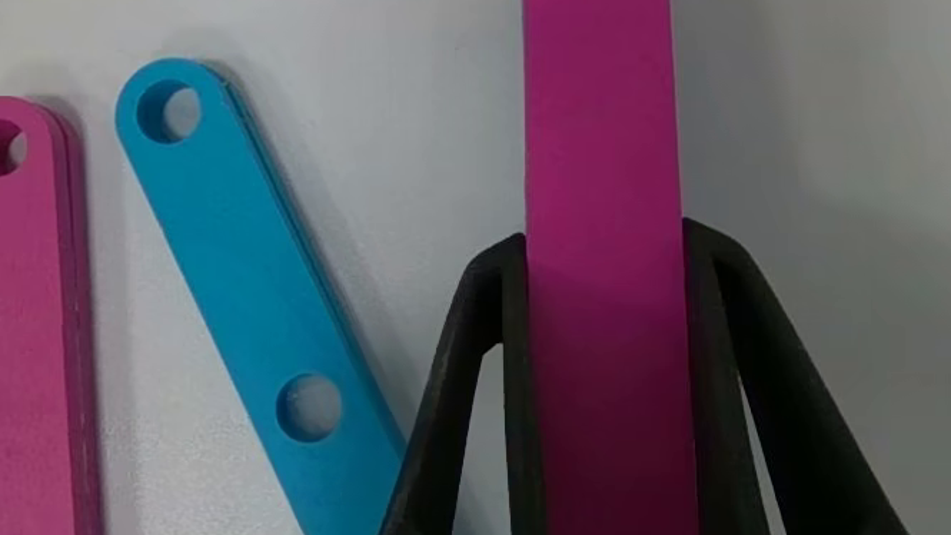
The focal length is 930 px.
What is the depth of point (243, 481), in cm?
14.5
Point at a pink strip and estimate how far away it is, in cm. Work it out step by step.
Pixel: (609, 246)
Edge pixels: (527, 268), (686, 259)
Size in the image = √((686 - 527)² + (268 - 259)²) = 159 px
Physical size ≈ 2.0 cm
Distance = focal length · physical size / size in the image = 930 · 2.0 / 159 = 11.7 cm
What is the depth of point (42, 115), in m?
0.145
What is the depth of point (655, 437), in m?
0.116
